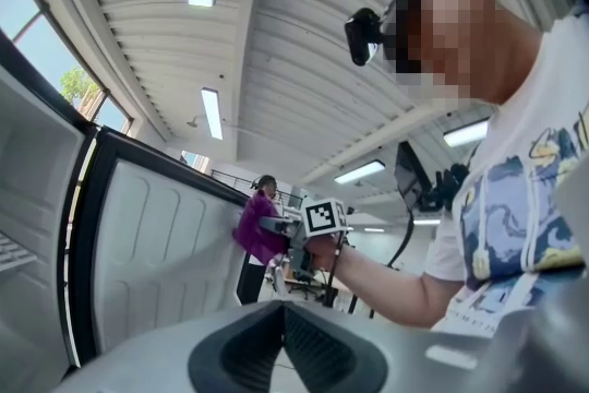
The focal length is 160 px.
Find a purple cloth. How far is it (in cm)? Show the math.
Pixel: (263, 245)
Edges: (244, 210), (279, 252)
Apparent size = sqrt((279 - 244)**2 + (252 - 210)**2) = 55 px
Real size ~ 12.7 cm
Depth = focal length * real size / apparent size = 160 * 12.7 / 55 = 36.9 cm
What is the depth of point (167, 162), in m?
0.230
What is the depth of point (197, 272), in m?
0.323
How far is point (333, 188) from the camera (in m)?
4.011
